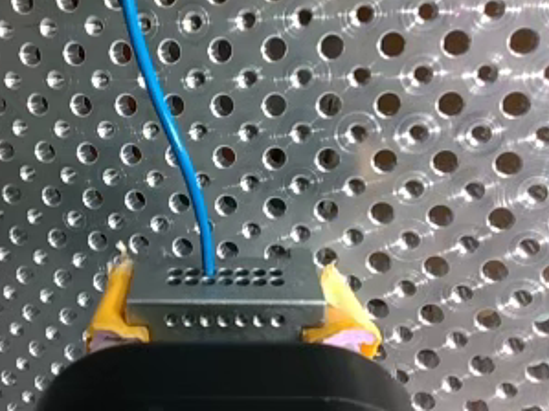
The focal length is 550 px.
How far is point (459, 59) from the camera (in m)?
0.184
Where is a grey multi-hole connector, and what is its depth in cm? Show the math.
Position in the image: (254, 303)
Opposite edges: (129, 296), (322, 296)
Apparent size = 322 - 129 = 193 px
Actual size ~ 4.3 cm
Distance from the camera = focal length * actual size / apparent size = 550 * 4.3 / 193 = 12.3 cm
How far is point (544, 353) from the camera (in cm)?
20.8
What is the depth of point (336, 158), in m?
0.207
